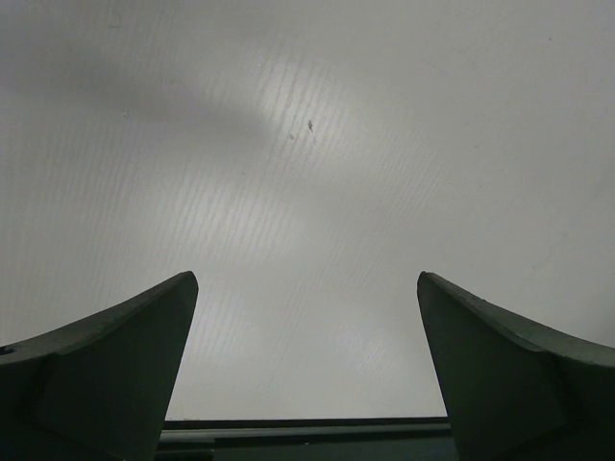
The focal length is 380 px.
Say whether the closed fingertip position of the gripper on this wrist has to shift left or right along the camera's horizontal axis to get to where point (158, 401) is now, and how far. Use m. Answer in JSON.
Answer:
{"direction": "left", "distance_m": 0.044}

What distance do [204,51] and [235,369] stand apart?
238 mm

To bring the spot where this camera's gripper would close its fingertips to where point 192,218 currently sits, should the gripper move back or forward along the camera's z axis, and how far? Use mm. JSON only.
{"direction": "forward", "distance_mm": 87}

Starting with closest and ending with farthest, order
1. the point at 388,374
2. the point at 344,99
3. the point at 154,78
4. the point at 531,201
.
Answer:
the point at 154,78 → the point at 344,99 → the point at 531,201 → the point at 388,374

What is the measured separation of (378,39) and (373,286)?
0.608ft

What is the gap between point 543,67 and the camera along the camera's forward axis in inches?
10.40

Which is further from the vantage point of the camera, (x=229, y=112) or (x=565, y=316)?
(x=565, y=316)

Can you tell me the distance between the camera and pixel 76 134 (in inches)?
7.63

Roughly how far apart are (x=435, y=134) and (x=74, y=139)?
223mm

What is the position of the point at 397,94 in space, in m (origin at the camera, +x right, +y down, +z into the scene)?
(0.056, -0.090, 0.239)

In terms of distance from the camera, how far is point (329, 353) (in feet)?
1.12

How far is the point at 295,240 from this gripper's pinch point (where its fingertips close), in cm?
12.1

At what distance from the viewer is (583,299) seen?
1.436 ft

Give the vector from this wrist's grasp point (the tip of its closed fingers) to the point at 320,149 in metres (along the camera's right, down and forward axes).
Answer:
(0.008, -0.073, 0.092)

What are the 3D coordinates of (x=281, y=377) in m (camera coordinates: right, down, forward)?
(-0.026, 0.127, 0.337)

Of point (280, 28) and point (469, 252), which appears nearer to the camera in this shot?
point (280, 28)

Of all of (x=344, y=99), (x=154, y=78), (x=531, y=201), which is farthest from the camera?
(x=531, y=201)

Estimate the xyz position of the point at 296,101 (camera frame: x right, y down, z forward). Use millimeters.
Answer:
(-8, -79, 221)

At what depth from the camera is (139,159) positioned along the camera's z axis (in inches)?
8.26

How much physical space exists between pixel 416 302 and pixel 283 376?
137 millimetres

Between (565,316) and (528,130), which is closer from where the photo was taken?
(528,130)

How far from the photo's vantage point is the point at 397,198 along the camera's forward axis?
0.28 meters

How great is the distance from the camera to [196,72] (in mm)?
197

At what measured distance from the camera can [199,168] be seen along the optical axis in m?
0.22

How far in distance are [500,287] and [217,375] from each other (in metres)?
0.28

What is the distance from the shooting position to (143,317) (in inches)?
4.06

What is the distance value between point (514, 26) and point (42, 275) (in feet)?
1.09
